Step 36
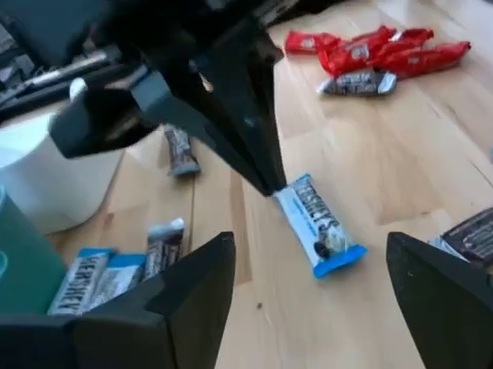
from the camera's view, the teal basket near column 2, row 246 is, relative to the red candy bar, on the left.
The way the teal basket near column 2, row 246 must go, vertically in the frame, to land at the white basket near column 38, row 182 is up.
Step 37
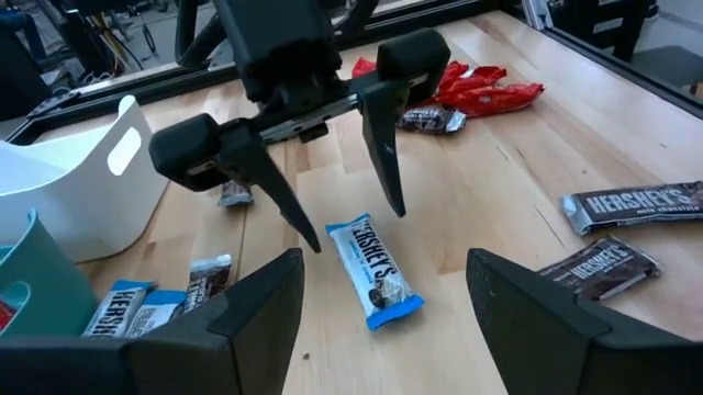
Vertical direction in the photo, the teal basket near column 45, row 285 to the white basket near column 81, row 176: up.
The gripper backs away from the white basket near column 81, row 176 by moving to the right.
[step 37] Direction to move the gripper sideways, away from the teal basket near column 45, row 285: right.
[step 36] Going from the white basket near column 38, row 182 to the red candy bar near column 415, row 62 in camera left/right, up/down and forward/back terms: 31.5 cm right, 11.6 cm up and 5.9 cm forward.
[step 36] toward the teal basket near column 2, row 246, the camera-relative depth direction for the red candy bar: closer
